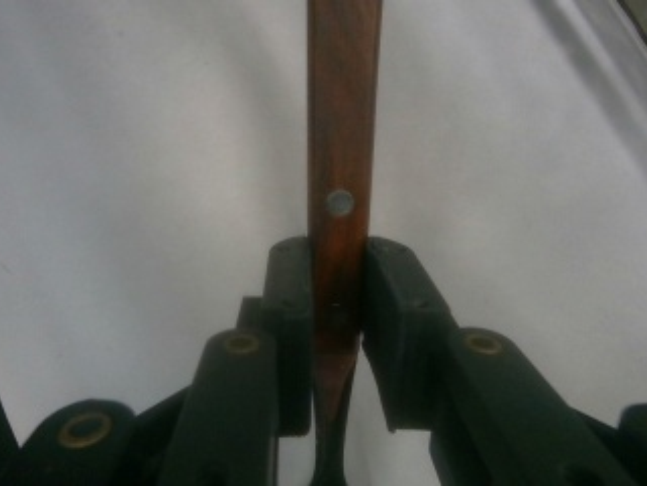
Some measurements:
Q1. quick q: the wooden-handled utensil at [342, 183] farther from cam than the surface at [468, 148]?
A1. No.

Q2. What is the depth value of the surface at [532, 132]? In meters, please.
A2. ~0.152 meters.

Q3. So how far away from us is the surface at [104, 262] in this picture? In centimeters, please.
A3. ~14.3 centimeters.

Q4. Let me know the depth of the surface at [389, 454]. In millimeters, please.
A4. ~137 millimeters.

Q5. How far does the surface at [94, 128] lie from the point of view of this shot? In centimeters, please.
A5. ~15.0 centimeters.

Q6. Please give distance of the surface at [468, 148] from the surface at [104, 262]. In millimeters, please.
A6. ~128 millimeters.

